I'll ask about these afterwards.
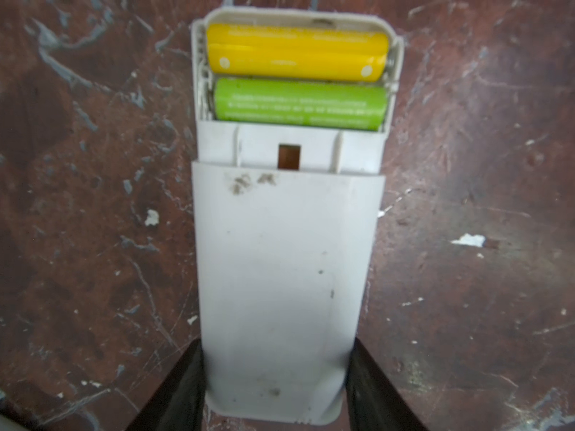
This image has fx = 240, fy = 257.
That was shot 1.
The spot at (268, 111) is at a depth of 6.1 cm.
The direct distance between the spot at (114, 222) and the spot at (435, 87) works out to 11.4 cm.
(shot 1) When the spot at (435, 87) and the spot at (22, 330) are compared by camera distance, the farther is the spot at (22, 330).
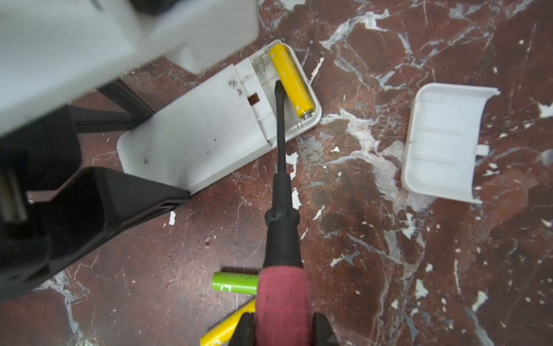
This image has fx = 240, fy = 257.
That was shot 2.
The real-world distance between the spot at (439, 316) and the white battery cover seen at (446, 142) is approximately 8.7 cm.
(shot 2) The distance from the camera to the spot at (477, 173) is 13.1 cm.
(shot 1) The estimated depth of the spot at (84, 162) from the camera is 8.0 cm.
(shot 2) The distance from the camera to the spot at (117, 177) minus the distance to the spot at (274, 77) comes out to -6.0 cm.
